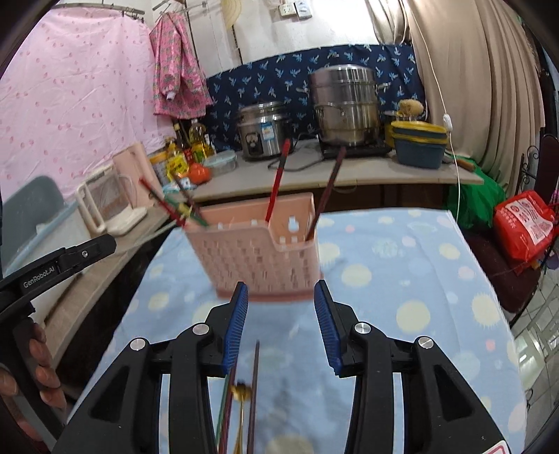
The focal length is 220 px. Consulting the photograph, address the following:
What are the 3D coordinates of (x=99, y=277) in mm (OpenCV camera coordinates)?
(-437, 102, 378)

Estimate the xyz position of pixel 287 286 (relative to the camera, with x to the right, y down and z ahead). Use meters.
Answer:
(0.009, 0.076, 0.313)

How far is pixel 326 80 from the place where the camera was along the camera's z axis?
0.621 metres

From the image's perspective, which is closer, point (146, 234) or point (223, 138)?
point (146, 234)

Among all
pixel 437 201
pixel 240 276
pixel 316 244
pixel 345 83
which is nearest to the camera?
pixel 316 244

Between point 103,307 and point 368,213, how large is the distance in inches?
36.96

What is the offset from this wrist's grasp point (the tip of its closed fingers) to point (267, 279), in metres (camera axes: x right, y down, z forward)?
(-0.020, 0.028, 0.180)

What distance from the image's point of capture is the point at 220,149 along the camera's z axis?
1273 mm

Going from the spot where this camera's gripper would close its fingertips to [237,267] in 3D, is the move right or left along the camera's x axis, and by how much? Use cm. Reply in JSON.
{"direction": "left", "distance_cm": 6.4}

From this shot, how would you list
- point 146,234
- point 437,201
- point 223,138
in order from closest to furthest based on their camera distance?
point 146,234 → point 437,201 → point 223,138

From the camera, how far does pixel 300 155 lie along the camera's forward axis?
0.911 meters

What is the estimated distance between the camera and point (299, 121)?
3.536 ft

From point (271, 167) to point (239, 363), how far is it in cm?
72.5

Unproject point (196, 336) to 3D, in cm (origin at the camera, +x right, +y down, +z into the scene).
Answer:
(-3.1, 3.7, 6.9)

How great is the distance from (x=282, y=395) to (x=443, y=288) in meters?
0.284

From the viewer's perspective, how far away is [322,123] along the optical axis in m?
0.753

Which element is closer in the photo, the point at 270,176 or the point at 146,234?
the point at 146,234

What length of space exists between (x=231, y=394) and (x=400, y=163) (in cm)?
81.5

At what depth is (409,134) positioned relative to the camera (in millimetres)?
555

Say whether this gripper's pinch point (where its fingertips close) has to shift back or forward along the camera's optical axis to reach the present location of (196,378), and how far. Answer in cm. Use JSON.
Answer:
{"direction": "back", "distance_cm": 7.8}

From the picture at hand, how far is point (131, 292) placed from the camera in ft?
1.998

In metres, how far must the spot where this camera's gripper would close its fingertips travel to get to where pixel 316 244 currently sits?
0.160

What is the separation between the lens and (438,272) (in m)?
0.293

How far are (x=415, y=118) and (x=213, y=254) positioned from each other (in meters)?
0.949

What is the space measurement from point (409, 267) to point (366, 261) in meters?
0.080

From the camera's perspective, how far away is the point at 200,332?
71 millimetres

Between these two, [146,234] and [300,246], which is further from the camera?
[146,234]
